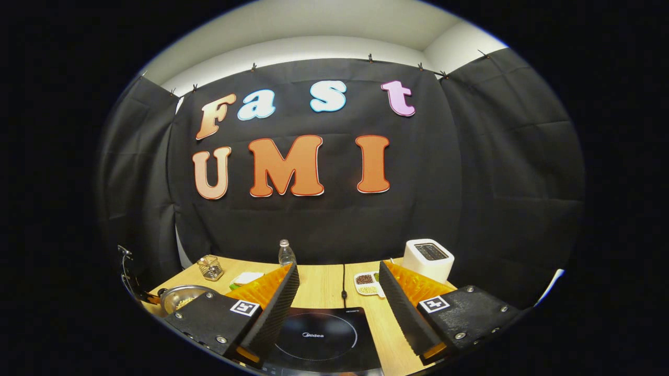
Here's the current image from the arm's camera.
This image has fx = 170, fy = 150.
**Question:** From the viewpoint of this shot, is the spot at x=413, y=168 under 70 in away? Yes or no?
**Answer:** Yes.

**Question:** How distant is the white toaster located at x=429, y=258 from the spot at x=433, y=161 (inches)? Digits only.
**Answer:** 22.5

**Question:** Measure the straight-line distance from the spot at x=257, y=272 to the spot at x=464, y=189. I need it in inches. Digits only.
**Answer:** 45.7

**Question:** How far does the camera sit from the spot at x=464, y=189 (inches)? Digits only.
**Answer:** 29.2

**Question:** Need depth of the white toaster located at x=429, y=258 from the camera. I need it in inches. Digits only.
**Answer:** 15.5

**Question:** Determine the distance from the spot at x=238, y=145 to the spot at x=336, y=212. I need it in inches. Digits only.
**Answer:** 24.1

